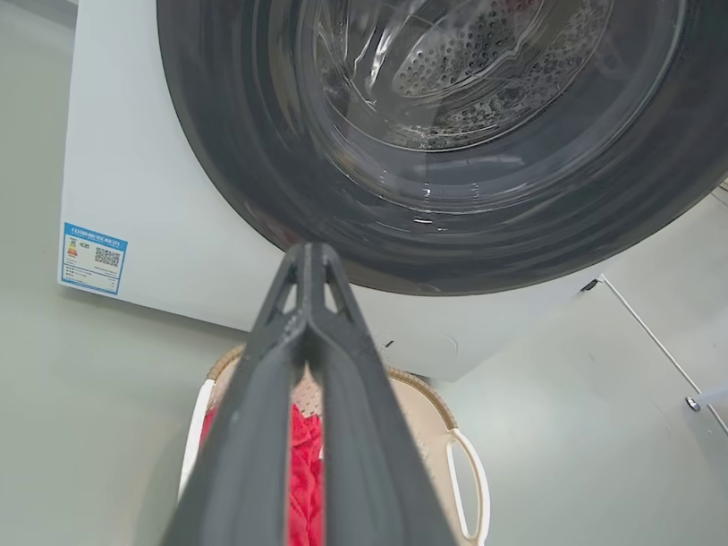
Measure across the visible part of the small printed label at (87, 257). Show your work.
Physical size ≈ 7.1 cm
Opposite edges: (63, 251), (123, 267)
Size in pixels = sqrt((123 - 63)^2 + (267 - 251)^2) = 62 px
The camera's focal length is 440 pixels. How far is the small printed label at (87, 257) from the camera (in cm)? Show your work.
Distance = focal length * physical size / size in pixels = 440 * 7.1 / 62 = 50.4 cm
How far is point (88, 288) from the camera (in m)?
0.563
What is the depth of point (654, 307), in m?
1.365
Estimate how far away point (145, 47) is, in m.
0.345
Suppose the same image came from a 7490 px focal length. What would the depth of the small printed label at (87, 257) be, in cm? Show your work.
Distance = focal length * physical size / size in pixels = 7490 * 7.1 / 62 = 857.7 cm
